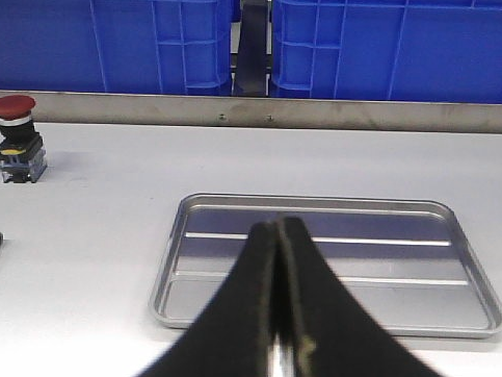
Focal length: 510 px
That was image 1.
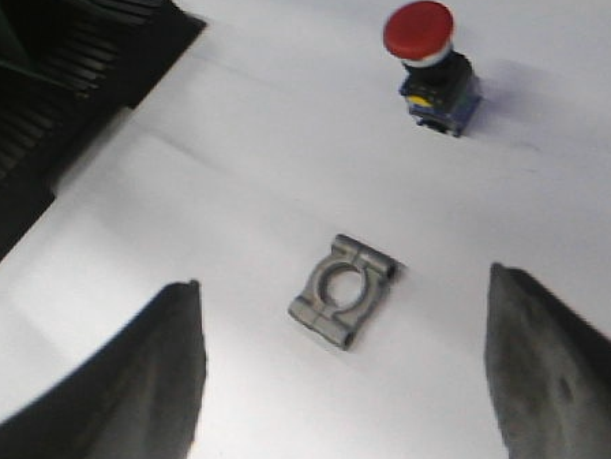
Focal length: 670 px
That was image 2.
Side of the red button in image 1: left.
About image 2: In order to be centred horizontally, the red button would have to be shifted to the left.
